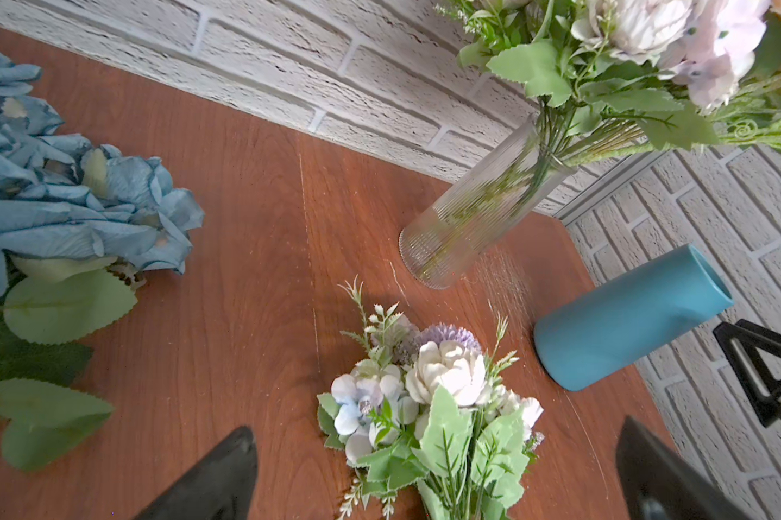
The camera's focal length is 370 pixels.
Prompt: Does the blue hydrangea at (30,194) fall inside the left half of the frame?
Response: yes

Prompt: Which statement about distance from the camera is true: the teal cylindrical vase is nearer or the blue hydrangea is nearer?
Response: the blue hydrangea is nearer

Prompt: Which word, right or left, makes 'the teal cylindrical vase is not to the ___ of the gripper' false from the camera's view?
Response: right

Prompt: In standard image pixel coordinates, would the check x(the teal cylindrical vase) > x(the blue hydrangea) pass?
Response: yes

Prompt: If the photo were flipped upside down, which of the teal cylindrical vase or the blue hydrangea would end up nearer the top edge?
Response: the teal cylindrical vase

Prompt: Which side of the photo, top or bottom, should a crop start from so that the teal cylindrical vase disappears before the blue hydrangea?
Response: bottom

